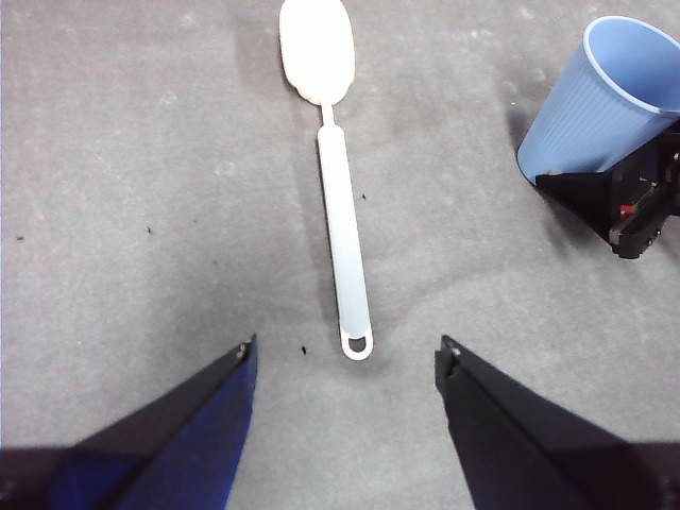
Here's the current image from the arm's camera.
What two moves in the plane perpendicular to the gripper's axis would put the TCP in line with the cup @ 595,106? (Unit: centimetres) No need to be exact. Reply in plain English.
Aligning the claw with the cup @ 595,106 in gripper coordinates takes 15 cm right and 5 cm up.
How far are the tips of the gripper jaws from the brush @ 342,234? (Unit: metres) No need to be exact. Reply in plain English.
From the end effector fingertips to the brush @ 342,234 it is 0.18 m.
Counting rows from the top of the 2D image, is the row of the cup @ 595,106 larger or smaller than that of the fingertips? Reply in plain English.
The row number is smaller for the cup @ 595,106.
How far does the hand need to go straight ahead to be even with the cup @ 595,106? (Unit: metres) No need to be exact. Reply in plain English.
Measured along the approach axis, the fingertips are short of the cup @ 595,106 by 0.19 m.
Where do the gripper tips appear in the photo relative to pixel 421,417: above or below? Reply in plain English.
The gripper tips appear above pixel 421,417 in the photo.
